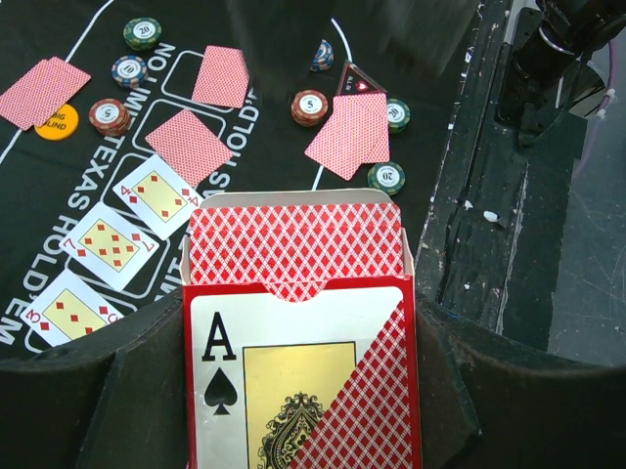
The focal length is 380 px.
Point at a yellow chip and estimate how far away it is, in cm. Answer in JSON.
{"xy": [62, 124], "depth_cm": 44.0}
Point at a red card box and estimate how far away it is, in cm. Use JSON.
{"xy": [368, 429], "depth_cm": 10.1}
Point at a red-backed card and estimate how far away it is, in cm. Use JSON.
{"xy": [222, 75], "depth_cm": 47.7}
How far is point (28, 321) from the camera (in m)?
0.377
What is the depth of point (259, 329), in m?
0.104
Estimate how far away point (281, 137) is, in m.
0.455
